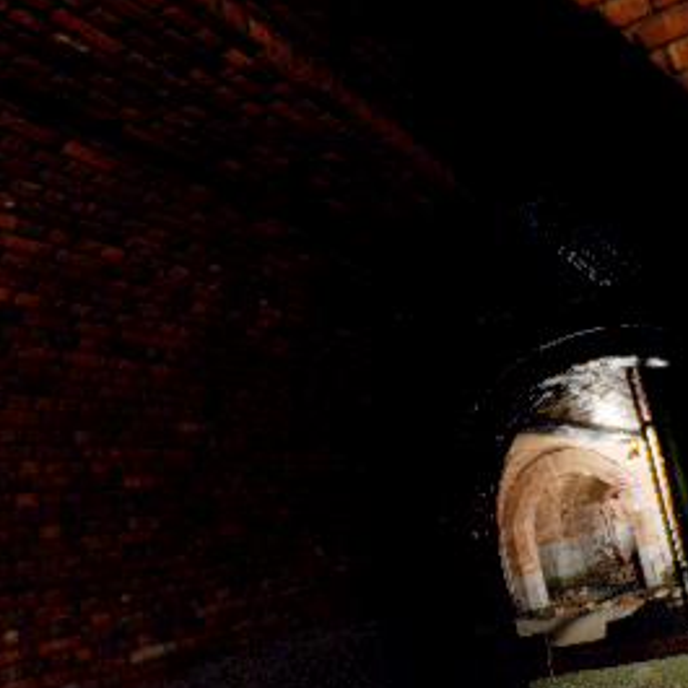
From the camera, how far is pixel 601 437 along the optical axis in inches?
708

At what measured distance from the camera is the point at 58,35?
11.0 feet

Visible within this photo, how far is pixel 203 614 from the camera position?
5900 millimetres

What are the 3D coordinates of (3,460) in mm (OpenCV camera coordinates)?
(-1766, 680, 4801)

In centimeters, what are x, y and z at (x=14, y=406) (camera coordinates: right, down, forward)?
(-169, 39, 479)

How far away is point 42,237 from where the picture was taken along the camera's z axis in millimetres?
4442

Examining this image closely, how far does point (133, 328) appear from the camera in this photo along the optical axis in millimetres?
5195

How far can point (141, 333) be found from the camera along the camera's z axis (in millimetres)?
5257

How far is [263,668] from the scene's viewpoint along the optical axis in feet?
20.4

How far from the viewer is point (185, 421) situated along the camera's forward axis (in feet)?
19.2

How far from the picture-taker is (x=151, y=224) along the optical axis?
4.77 meters

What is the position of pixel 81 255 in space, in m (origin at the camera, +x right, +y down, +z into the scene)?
(-1.27, -0.38, 4.65)
